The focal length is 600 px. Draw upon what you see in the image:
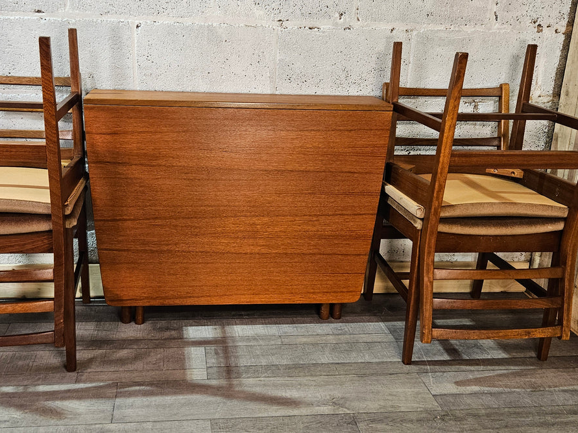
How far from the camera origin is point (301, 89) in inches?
90.7

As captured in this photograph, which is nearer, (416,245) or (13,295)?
(416,245)

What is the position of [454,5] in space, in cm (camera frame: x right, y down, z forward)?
(62, -80, 231)

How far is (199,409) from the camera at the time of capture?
1.72m

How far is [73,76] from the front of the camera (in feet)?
6.71

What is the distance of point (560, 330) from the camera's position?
6.52ft

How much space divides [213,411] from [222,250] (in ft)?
1.83

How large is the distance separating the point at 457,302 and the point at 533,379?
38 centimetres

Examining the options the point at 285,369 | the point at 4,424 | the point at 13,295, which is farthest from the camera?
the point at 13,295

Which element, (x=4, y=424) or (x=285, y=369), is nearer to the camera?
(x=4, y=424)

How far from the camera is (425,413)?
178 cm

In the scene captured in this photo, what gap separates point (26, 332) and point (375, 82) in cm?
159

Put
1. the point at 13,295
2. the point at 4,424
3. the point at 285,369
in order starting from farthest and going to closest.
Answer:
the point at 13,295 > the point at 285,369 > the point at 4,424

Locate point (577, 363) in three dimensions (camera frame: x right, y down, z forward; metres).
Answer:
(0.99, 0.50, 2.12)

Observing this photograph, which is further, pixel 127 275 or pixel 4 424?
pixel 127 275

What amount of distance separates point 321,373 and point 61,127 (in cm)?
129

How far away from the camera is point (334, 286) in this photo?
2.21 meters

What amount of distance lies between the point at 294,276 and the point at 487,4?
127 centimetres

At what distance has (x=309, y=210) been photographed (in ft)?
6.72

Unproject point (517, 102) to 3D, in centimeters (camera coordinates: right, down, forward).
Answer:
(87, -44, 235)

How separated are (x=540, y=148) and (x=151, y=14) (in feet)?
5.39

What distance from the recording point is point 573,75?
7.81 feet

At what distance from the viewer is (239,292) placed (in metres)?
2.15
